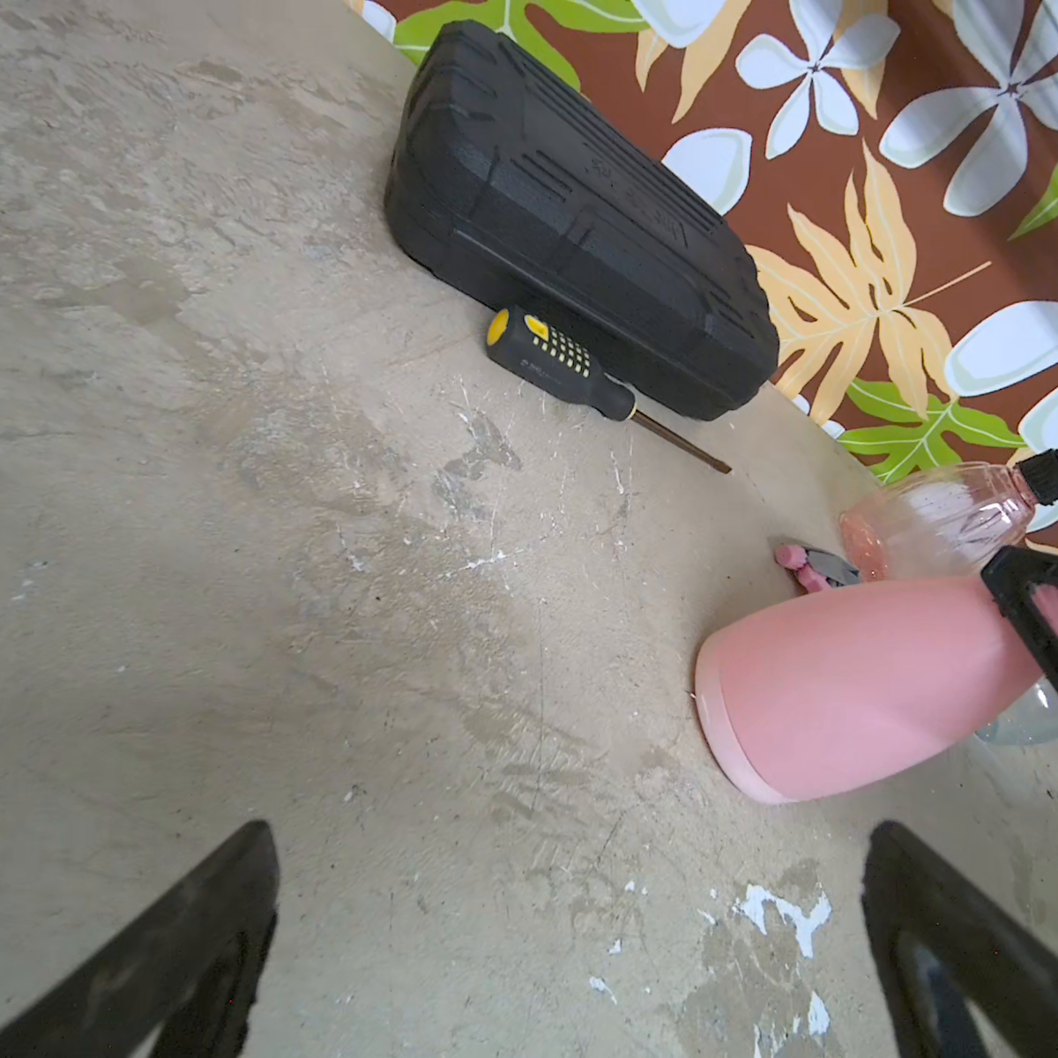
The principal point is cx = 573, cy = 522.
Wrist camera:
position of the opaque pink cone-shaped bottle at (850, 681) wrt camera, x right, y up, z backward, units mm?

[111, -59, -237]

